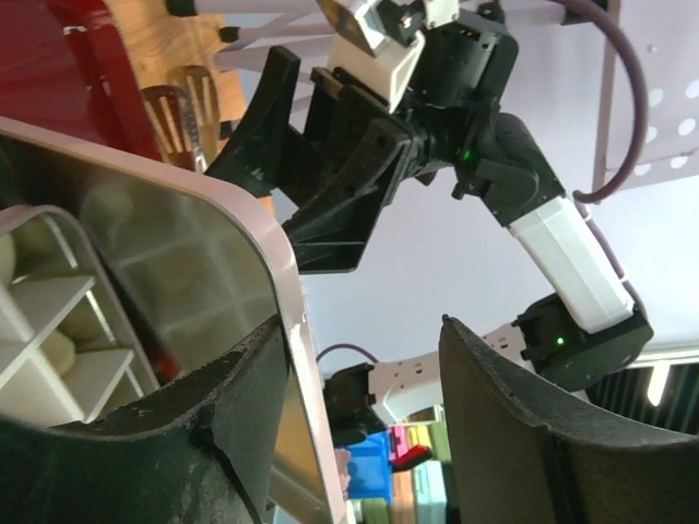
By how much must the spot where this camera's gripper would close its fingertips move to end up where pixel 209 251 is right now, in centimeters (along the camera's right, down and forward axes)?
(-5.5, -2.3, 2.1)

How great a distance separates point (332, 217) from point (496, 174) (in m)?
0.14

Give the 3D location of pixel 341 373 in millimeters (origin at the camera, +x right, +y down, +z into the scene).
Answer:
(-11, 148, 624)

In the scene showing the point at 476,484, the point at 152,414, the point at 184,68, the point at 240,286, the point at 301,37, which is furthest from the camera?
the point at 301,37

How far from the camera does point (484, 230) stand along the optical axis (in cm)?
82.3

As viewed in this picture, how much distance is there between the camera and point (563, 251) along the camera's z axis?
0.41 meters

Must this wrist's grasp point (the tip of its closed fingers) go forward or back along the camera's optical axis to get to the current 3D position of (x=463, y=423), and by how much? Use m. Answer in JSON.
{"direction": "back", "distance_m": 0.043}

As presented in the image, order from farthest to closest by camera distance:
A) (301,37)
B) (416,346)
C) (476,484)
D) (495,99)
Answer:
(416,346) → (301,37) → (495,99) → (476,484)

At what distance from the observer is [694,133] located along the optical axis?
517mm

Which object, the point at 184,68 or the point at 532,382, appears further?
the point at 184,68

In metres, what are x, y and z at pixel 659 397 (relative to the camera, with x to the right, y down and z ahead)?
(2.503, 1.100, 3.673)

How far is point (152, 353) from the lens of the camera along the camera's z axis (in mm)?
253

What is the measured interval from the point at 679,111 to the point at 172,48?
0.54 m

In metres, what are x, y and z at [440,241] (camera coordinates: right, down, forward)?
(0.163, -0.036, 0.838)

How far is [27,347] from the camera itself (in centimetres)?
17.4

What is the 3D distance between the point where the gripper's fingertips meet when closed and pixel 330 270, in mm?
153

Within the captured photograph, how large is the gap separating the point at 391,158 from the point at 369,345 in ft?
2.47

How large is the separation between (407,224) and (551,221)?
43.9cm

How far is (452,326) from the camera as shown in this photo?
0.13 metres

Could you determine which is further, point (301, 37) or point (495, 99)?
point (301, 37)

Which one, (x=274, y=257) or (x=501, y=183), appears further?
(x=501, y=183)

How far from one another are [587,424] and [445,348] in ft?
0.21

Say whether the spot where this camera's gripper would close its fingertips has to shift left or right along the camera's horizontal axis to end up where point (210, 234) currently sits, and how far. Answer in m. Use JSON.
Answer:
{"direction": "left", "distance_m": 0.052}

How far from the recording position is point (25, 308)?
0.644 ft

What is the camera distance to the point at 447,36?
30.7cm

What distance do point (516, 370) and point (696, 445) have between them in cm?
6.0

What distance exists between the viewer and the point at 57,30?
0.29 metres
